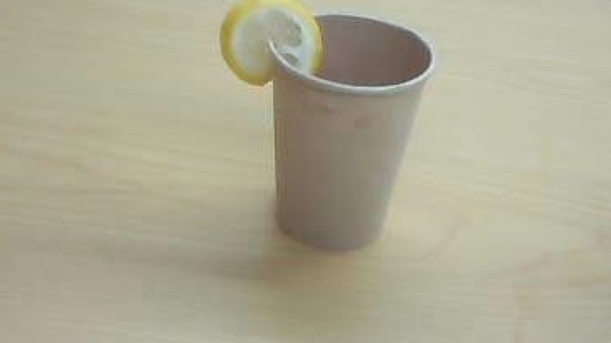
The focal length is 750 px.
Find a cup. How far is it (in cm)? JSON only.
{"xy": [340, 115], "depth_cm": 30.7}
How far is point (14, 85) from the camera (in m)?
0.454
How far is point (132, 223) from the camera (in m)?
0.357
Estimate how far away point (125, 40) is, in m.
0.522
